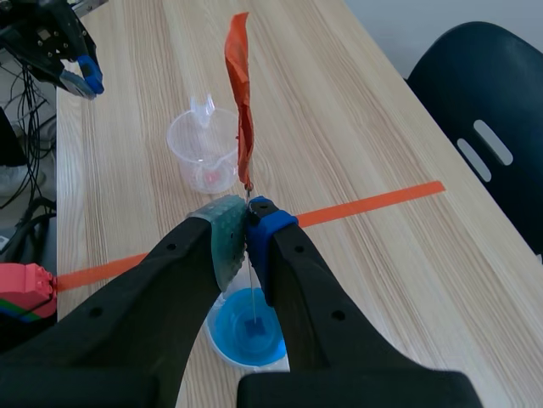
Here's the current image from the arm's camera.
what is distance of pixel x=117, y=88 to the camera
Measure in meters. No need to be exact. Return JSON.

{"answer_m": 0.57}

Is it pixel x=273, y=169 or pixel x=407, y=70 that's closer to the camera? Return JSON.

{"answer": "pixel x=273, y=169"}

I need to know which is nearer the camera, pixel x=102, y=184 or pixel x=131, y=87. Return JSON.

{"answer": "pixel x=102, y=184"}

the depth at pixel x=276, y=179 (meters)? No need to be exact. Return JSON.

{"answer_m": 0.49}

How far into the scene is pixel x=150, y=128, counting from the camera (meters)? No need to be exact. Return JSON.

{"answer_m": 0.53}

